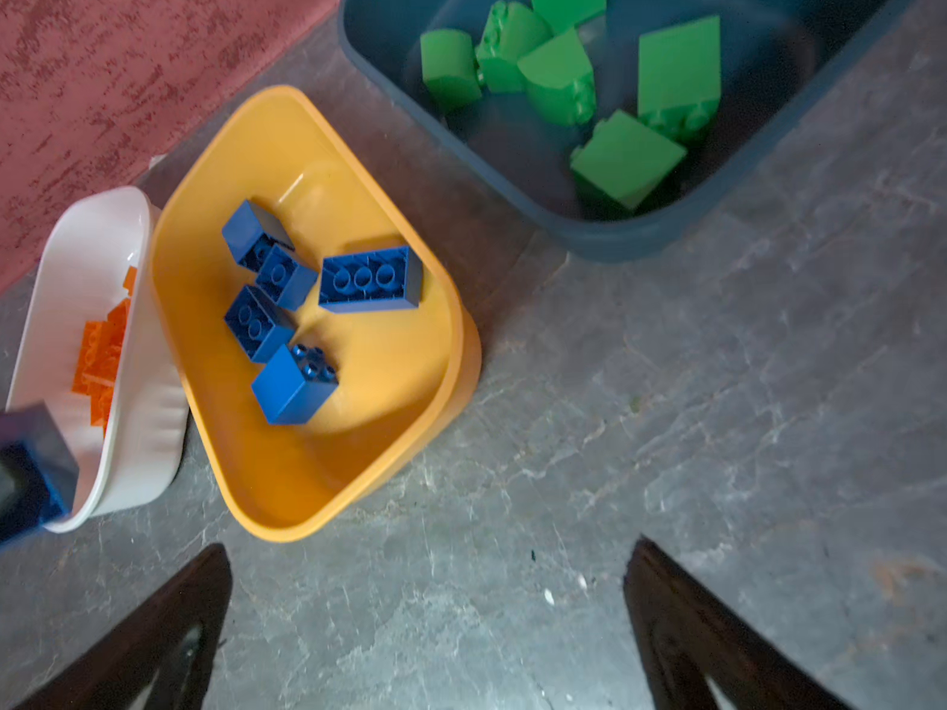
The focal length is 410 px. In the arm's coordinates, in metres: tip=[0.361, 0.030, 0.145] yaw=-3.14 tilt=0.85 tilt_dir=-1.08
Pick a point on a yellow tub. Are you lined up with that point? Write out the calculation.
Yellow tub: pixel (407, 357)
Going straight down, the gripper lands at: (541, 504)
Error right in the picture ≈ -0.075 m
Error up in the picture ≈ 0.078 m
Picture right, in the arm's axes = (cos(yaw), sin(yaw)) = (cos(-3.14), sin(-3.14)) = (-1.000, -0.002)
Picture up, in the arm's axes = (-sin(yaw), cos(yaw)) = (0.002, -1.000)
Move = error right × picture right + error up × picture up = -0.075 × (-1.000, -0.002) + 0.078 × (0.002, -1.000) = (0.075, -0.078) m
Goal = tip + move = (0.361, 0.030) + (0.075, -0.078) = (0.436, -0.048) m
Length of the move = √(0.075² + (-0.078)²) = 0.108 m
Lined up (within 0.02 m)? 0.108 ≥ 0.02, so no
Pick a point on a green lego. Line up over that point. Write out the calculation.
Green lego: pixel (680, 76)
Going straight down, the gripper lands at: (541, 504)
Error right in the picture ≈ 0.083 m
Error up in the picture ≈ 0.177 m
Picture right, in the arm's axes = (cos(yaw), sin(yaw)) = (cos(-3.14), sin(-3.14)) = (-1.000, -0.002)
Picture up, in the arm's axes = (-sin(yaw), cos(yaw)) = (0.002, -1.000)
Move = error right × picture right + error up × picture up = 0.083 × (-1.000, -0.002) + 0.177 × (0.002, -1.000) = (-0.083, -0.177) m
Goal = tip + move = (0.361, 0.030) + (-0.083, -0.177) = (0.278, -0.147) m
Length of the move = √((-0.083)² + (-0.177)²) = 0.195 m
Already lined up (within 0.02 m)? 0.195 ≥ 0.02, so no
